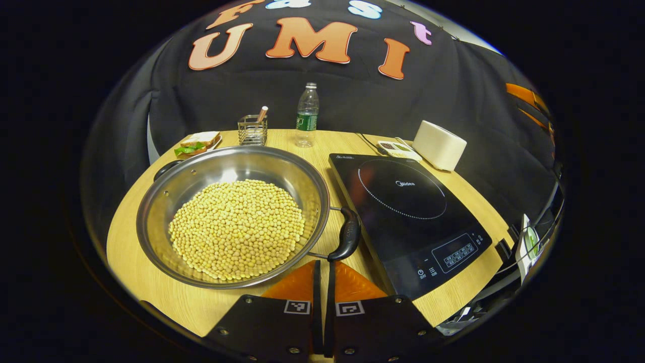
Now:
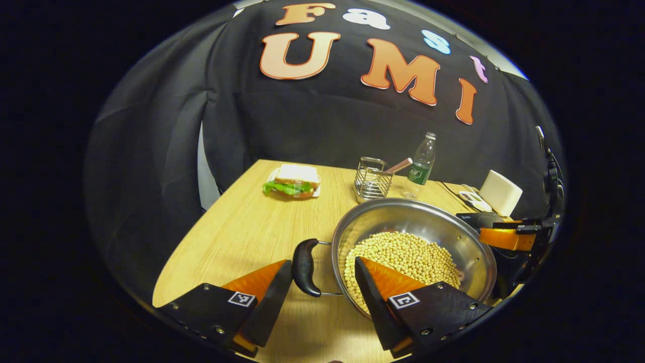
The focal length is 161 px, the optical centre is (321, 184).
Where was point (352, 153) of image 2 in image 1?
hidden
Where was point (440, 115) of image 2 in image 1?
[357, 71]
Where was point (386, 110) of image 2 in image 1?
[292, 74]
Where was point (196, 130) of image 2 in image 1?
[144, 123]
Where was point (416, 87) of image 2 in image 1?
[325, 50]
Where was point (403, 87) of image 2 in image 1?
[309, 52]
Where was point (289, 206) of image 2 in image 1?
hidden
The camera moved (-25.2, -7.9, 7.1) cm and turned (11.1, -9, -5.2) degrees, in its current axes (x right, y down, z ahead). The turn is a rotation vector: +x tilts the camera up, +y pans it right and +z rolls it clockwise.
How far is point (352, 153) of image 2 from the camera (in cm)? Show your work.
In image 1: hidden, so can't triangulate
Estimated depth: about 66.5 cm
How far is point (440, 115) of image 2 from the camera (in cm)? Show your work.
In image 1: (357, 71)
Lens distortion: too large to triangulate
Estimated depth: about 51.6 cm
